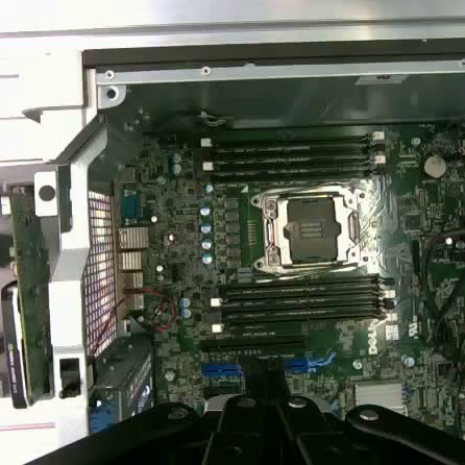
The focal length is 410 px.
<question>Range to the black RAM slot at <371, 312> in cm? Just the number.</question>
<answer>36</answer>
